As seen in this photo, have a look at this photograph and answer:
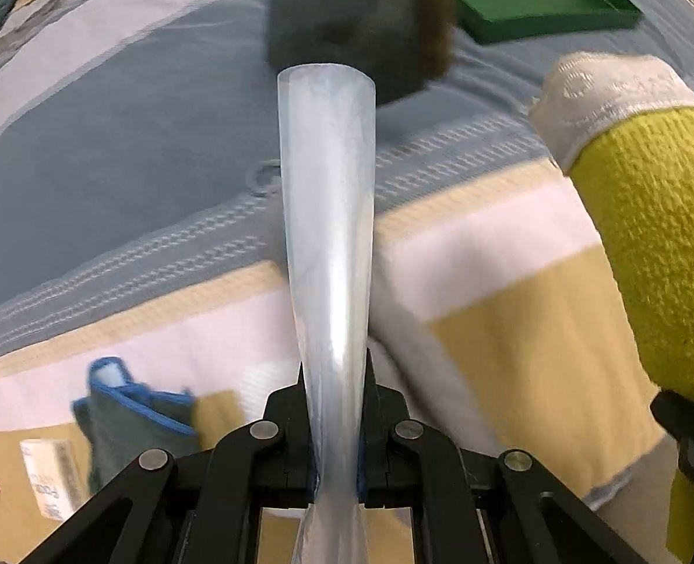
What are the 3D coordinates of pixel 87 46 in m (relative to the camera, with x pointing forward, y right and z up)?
(0.306, -0.339, 0.310)

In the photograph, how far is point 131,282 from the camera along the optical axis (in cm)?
22.0

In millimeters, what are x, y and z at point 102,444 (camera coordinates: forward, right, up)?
(177, -156, -107)

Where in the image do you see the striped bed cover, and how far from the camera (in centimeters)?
[97, 168], 24.6 centimeters

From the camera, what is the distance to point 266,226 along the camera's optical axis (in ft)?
0.723

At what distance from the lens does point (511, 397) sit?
0.187m

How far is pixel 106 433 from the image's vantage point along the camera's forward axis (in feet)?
0.581

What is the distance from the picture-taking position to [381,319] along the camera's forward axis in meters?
0.195

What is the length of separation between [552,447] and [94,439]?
0.290 m

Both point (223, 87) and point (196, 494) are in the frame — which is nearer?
point (196, 494)

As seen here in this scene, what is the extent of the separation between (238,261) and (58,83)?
38.4 cm

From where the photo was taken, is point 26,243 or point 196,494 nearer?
point 196,494

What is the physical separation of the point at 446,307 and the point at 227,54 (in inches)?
10.98

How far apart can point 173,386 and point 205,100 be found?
22.0 cm

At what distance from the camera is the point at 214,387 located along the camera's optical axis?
20.1cm

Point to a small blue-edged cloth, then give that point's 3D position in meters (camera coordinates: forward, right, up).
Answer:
(131, 419), at (0.175, -0.126, -0.083)

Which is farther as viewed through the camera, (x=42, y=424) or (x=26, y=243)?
(x=26, y=243)

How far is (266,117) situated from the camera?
0.792 feet

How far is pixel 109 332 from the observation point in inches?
8.38

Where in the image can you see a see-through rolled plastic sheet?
(330,226)
